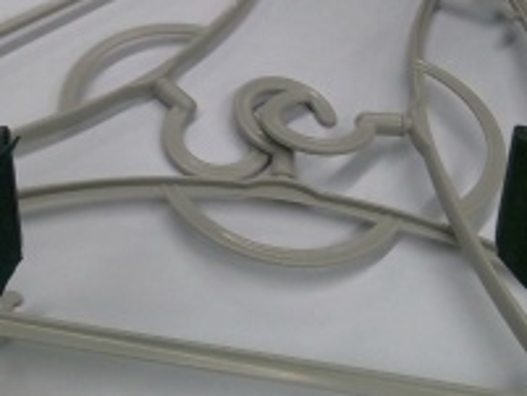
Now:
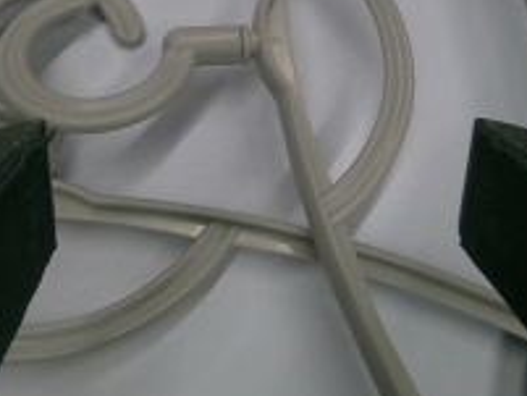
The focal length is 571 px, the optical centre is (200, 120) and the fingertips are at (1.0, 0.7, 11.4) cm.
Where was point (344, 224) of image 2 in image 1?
[471, 220]
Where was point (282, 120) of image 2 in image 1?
[428, 166]
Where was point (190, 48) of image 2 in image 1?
[372, 122]
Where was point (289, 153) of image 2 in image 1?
[433, 183]
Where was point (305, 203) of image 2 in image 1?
[446, 210]
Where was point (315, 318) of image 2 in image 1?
[454, 282]
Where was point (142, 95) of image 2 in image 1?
[346, 141]
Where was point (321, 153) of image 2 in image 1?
[453, 185]
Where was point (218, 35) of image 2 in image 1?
[389, 117]
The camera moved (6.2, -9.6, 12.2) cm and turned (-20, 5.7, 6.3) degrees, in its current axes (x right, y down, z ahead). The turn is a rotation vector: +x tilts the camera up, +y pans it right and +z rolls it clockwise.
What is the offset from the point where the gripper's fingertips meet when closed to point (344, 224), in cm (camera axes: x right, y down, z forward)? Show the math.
In image 1: (471, 220)
Lens distortion: small
Corrected for the turn = (471, 220) rotated by (20, -5.7, -6.3) degrees = (404, -8)
Parallax in y = -8 − 224 = -232 px
Pixels from centre = -8 − 120 = -128 px
Depth = (focal length × move down − pixels from centre × move ahead) / parallax = (571 × (-9.6) − (-128) × 12.2) / (-232) = (-5481.6 − (-1561.6)) / (-232) = -3920 / (-232) = 16.9 cm
Right of the camera = (x − centre x) × depth / focal length = (344 − 200) × 16.9 / 571 = 4.3 cm
Down from the camera = (y − centre y) × depth / focal length = (224 − 120) × 16.9 / 571 = 3.1 cm
From the fingertips = (right, down, depth) − fingertips = (4.3, 3.1, 16.9) − (1.0, 0.7, 11.4) = (3.3, 2.4, 5.5) cm
If I closed now, would that point be between the fingertips? no
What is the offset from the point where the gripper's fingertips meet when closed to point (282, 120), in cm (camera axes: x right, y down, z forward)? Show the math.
In image 1: (428, 166)
Lens distortion: small
Corrected for the turn = (428, 166) rotated by (20, -5.7, -6.3) degrees = (364, -58)
Parallax in y = -58 − 120 = -178 px
Pixels from centre = -58 − 120 = -178 px
Depth = (focal length × move down − pixels from centre × move ahead) / parallax = (571 × (-9.6) − (-178) × 12.2) / (-178) = (-5481.6 − (-2171.6)) / (-178) = -3310 / (-178) = 18.6 cm
Right of the camera = (x − centre x) × depth / focal length = (282 − 200) × 18.6 / 571 = 2.7 cm
Down from the camera = (y − centre y) × depth / focal length = (120 − 120) × 18.6 / 571 = 0.0 cm
From the fingertips = (right, down, depth) − fingertips = (2.7, 0.0, 18.6) − (1.0, 0.7, 11.4) = (1.7, -0.7, 7.2) cm
If I closed now, would that point be between the fingertips? no
